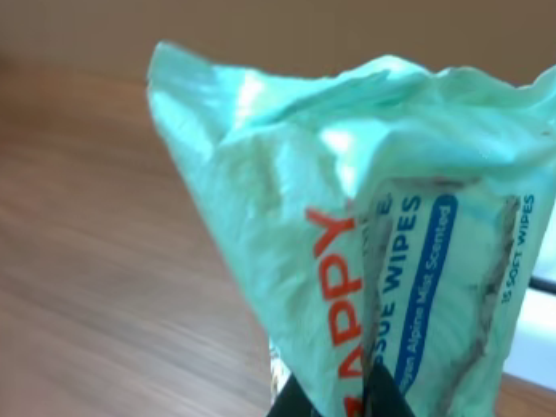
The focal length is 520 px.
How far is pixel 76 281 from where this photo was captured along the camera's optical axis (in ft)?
1.414

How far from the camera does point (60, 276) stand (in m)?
0.440

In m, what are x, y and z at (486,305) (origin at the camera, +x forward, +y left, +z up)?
(0.102, -0.042, -0.020)

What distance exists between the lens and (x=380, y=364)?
0.293 ft

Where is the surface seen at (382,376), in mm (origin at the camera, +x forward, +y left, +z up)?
(83, -17, -27)

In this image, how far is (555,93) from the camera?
89mm

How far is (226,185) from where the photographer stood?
8.1 cm

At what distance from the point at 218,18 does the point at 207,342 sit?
0.246 m

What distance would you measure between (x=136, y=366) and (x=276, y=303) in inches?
12.36

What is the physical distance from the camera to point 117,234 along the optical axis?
0.449 m

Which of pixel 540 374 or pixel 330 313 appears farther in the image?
pixel 540 374

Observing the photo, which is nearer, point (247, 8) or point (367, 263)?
point (367, 263)

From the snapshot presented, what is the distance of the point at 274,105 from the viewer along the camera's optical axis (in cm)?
8.4

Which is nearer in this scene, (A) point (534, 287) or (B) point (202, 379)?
(A) point (534, 287)

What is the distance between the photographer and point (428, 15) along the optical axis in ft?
0.993

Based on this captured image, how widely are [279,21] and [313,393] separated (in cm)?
34.4

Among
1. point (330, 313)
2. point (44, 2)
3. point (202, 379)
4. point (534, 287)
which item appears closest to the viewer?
point (330, 313)

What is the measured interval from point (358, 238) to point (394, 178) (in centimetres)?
1.4

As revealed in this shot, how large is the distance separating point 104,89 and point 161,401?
1.256 ft

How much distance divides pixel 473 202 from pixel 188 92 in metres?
0.055

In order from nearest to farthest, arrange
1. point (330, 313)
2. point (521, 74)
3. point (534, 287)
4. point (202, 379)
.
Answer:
point (330, 313)
point (534, 287)
point (521, 74)
point (202, 379)

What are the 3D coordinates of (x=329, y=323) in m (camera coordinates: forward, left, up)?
(0.076, -0.008, -0.017)

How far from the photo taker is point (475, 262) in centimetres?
9.7
